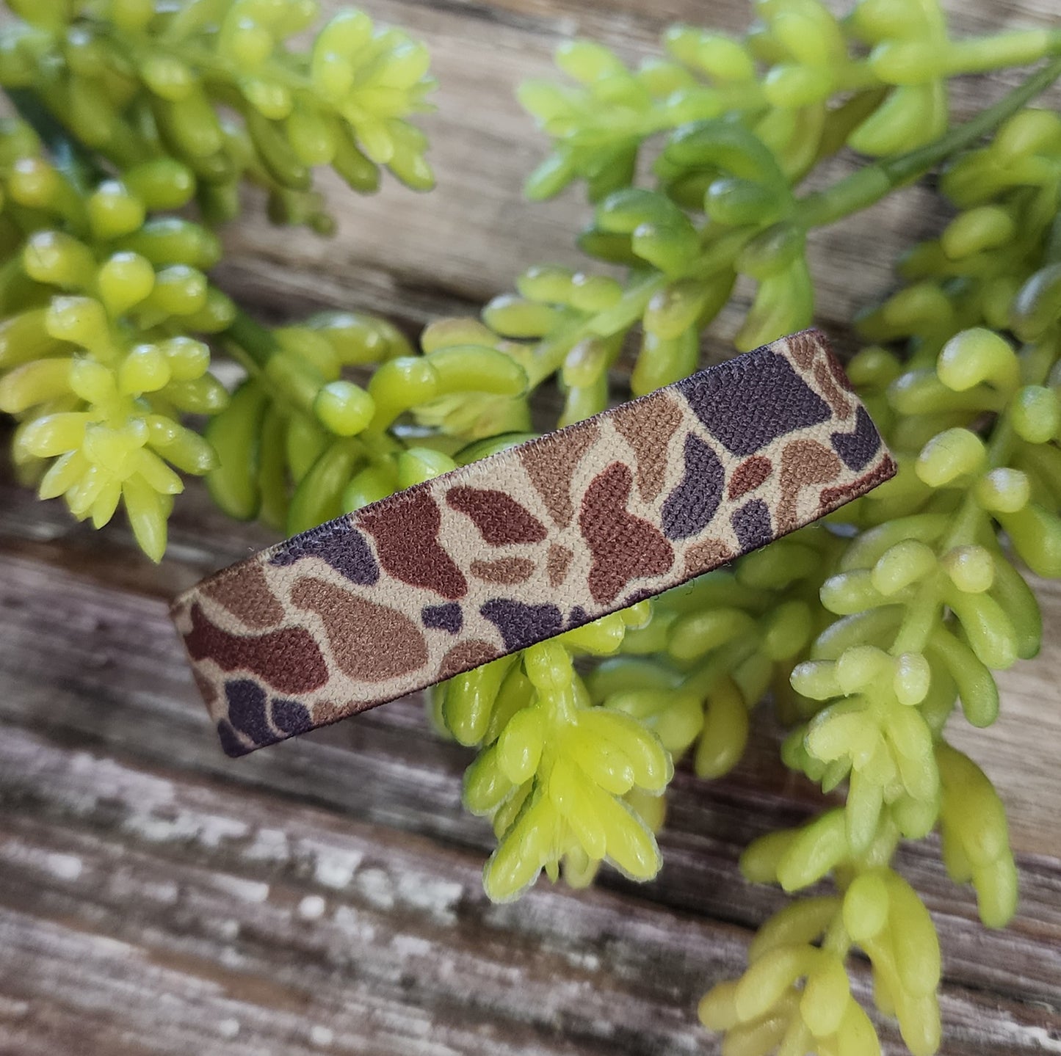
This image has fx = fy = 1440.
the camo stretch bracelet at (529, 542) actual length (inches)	2.9
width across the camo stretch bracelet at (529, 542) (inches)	0.8
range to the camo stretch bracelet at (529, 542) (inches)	5.8
